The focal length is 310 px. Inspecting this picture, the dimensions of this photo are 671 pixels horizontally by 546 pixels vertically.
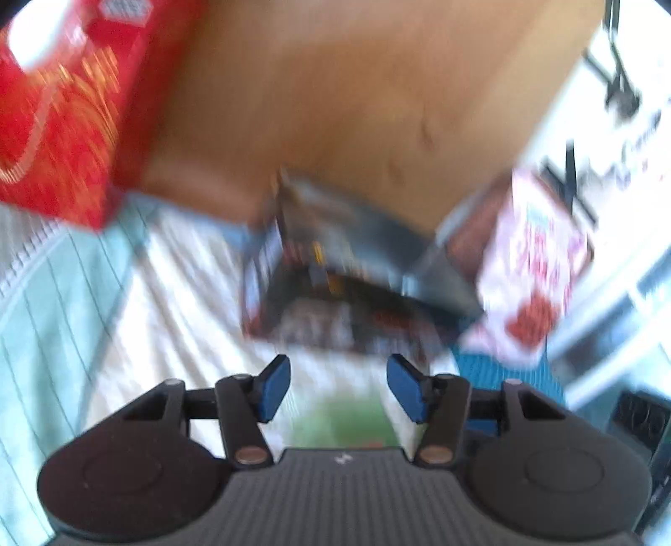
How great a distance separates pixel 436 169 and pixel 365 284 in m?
0.198

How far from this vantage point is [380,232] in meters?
0.277

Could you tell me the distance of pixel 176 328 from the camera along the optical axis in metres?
0.179

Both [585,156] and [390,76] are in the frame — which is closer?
[390,76]

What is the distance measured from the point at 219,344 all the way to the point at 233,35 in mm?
253

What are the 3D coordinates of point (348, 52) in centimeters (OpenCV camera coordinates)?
(0.4, -20.7, 21.7)

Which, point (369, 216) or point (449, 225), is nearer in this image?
point (369, 216)

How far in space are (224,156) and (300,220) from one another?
0.148 meters

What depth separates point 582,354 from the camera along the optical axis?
535 mm

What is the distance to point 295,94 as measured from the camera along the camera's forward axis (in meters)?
0.243

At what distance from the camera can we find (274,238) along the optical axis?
0.619 ft

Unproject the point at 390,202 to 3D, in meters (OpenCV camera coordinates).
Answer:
(0.055, -0.102, 0.354)

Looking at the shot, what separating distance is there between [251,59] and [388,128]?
148 millimetres

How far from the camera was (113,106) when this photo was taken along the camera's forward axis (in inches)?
5.18

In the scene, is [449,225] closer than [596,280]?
Yes

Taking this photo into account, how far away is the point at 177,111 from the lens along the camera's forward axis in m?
0.228

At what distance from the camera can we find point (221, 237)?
26.3 cm

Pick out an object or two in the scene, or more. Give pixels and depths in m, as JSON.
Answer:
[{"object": "blurred green packet", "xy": [348, 424], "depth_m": 0.203}]
